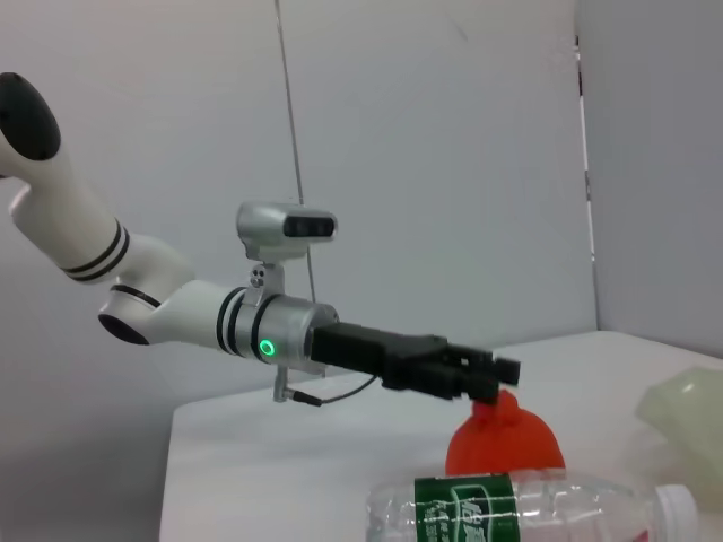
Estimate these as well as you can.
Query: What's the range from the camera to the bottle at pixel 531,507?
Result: Looks like 366 millimeters.
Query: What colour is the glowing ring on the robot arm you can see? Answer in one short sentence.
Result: The glowing ring is green.
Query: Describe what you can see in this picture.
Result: A white robot arm with a black gripper reaches to a rounded red-orange object on a white table, with a clear plastic bottle with a green label lying in front and a pale green item at the right edge.
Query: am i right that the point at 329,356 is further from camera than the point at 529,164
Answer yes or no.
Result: No.
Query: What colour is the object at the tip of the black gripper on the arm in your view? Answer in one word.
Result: Red
